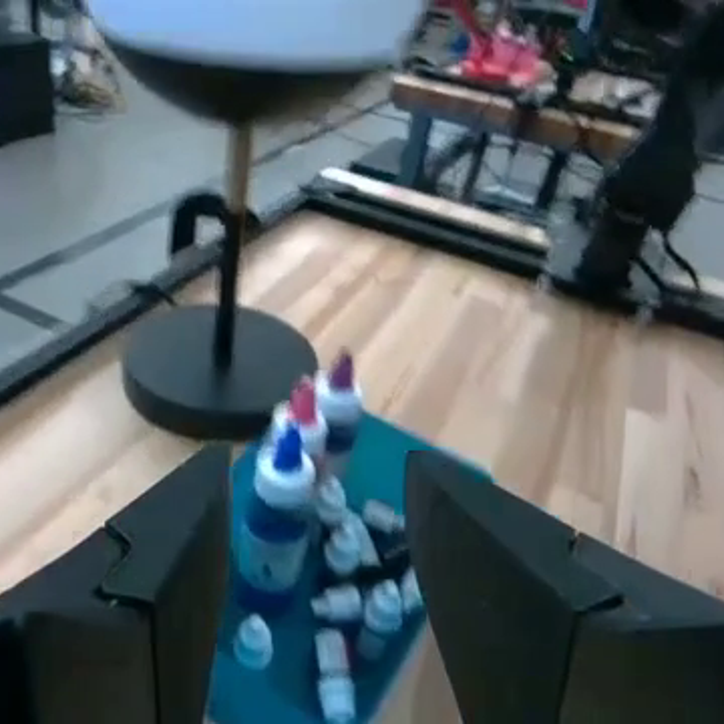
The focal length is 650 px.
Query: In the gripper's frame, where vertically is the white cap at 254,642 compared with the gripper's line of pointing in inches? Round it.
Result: 6 inches down
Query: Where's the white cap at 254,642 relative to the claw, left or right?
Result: left
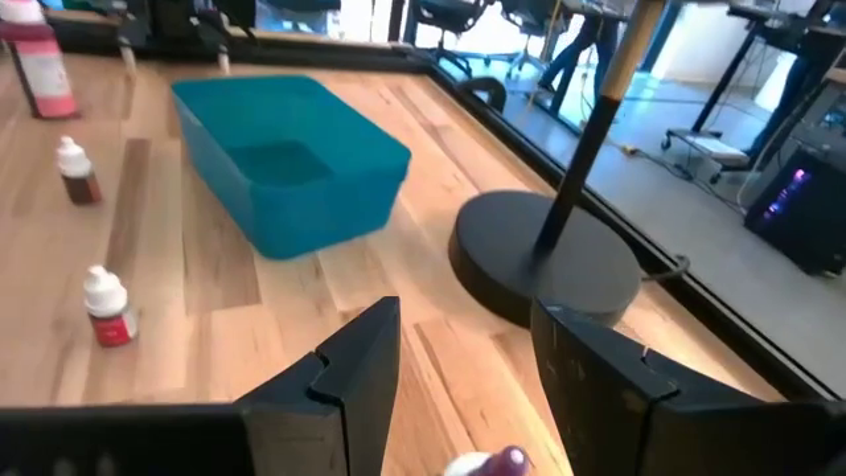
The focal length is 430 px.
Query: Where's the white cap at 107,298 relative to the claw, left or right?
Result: left
